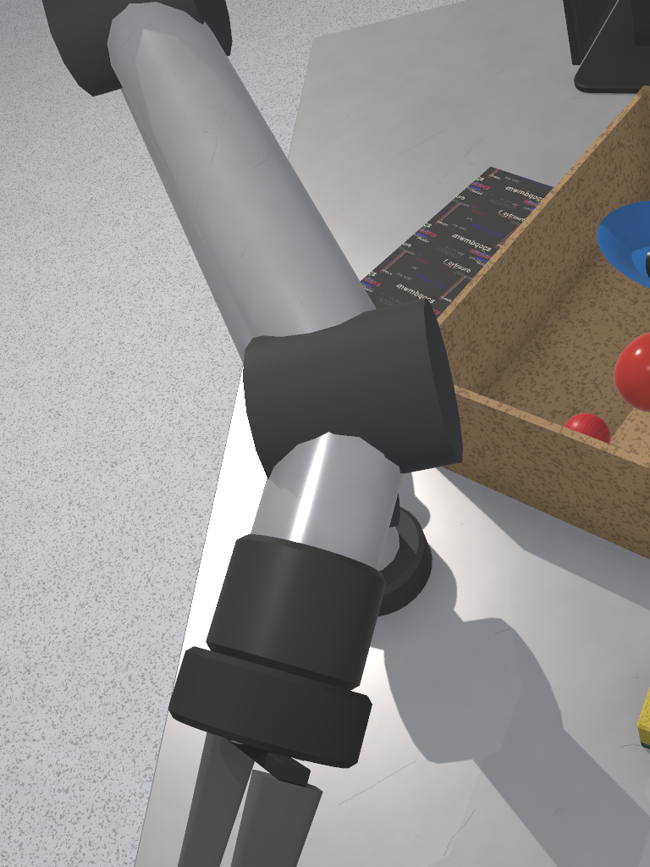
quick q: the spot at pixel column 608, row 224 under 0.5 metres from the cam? no
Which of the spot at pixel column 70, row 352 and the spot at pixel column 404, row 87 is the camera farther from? the spot at pixel column 70, row 352
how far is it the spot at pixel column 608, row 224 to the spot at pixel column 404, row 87 roughly 0.514 metres
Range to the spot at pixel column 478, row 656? roughly 0.771 metres
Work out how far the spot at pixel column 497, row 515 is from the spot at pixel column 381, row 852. roughly 0.286 metres
